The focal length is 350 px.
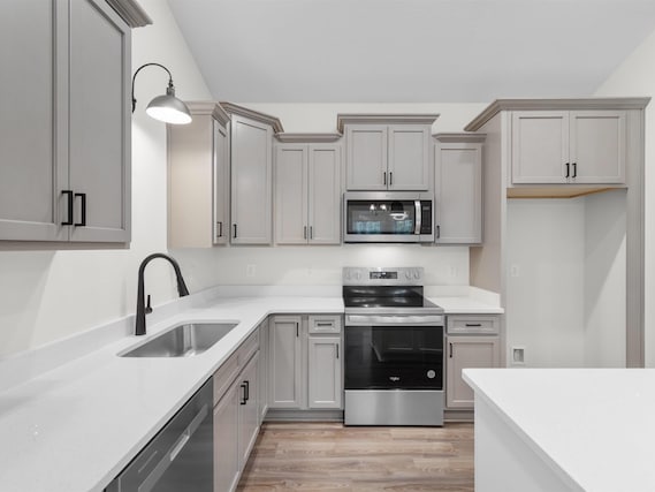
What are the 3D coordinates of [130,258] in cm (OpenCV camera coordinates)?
(-114, 7, 204)

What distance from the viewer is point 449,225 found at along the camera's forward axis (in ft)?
10.2

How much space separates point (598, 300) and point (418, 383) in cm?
187

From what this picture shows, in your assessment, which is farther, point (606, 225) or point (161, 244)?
point (606, 225)

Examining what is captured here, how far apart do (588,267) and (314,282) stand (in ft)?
8.43

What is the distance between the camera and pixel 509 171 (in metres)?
2.77

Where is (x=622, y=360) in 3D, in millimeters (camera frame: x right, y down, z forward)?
(2438, 943, 2890)

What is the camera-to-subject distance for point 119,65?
4.17ft

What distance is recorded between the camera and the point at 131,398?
115 cm

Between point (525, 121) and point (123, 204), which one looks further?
point (525, 121)

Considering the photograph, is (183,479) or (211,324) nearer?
(183,479)

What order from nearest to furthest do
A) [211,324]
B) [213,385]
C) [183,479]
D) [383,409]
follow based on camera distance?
[183,479] < [213,385] < [211,324] < [383,409]

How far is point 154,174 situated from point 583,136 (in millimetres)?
3193

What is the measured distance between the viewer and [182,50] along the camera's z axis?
2779mm

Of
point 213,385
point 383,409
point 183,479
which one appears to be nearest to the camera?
point 183,479

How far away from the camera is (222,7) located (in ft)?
8.76

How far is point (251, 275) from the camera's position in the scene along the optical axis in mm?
3456

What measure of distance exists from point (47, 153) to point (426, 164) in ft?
8.84

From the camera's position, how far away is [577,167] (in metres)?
2.74

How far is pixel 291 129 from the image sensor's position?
3478mm

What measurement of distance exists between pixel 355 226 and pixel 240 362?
154 cm

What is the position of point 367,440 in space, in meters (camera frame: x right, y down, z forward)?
(0.30, 1.42, 2.57)

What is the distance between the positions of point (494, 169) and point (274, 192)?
188cm
